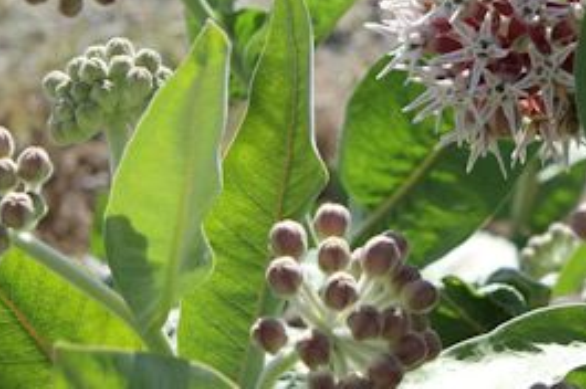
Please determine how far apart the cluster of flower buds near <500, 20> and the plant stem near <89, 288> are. 114 millimeters or so.
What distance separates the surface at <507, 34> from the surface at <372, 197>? About 154 millimeters, straight-line.
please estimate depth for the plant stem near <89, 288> Somewhere near 547 millimeters.
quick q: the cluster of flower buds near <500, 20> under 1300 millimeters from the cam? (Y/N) Y
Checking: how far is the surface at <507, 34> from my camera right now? The camera is 562 millimeters from the surface at <507, 34>.
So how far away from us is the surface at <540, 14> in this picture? I'd estimate 564 millimeters.
